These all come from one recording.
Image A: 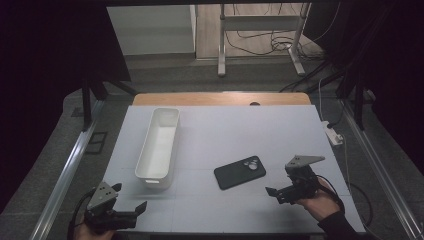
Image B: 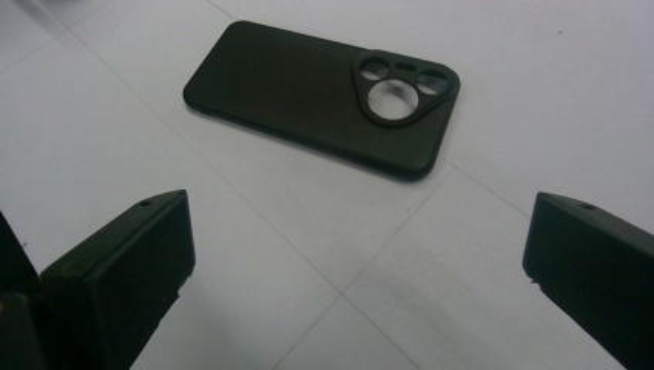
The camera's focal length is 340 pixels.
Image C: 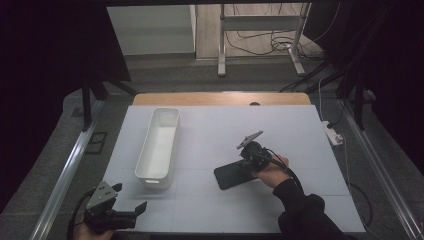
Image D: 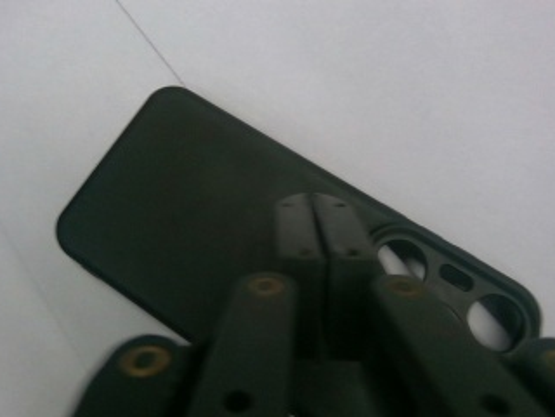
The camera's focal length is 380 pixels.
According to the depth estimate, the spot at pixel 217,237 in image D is 13.3 cm from the camera.
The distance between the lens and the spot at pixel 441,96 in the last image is 15.5 cm.
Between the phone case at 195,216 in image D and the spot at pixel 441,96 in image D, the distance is 11.0 cm.
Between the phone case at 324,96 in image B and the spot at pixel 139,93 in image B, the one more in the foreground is the phone case at 324,96 in image B.
